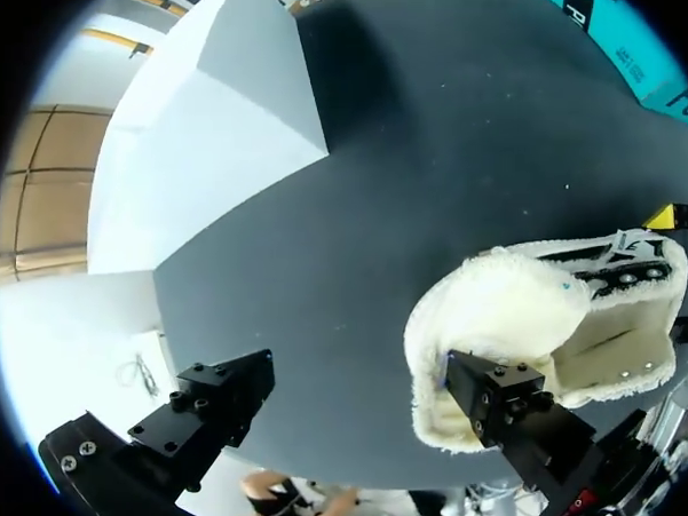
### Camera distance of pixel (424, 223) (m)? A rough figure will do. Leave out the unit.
0.17

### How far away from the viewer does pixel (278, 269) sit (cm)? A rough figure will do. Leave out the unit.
22

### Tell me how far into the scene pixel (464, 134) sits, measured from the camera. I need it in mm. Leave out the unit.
155

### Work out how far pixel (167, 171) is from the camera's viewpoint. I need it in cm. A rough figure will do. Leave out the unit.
13

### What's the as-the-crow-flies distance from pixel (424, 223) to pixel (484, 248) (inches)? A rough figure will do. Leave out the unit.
2

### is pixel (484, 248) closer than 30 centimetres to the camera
Yep.

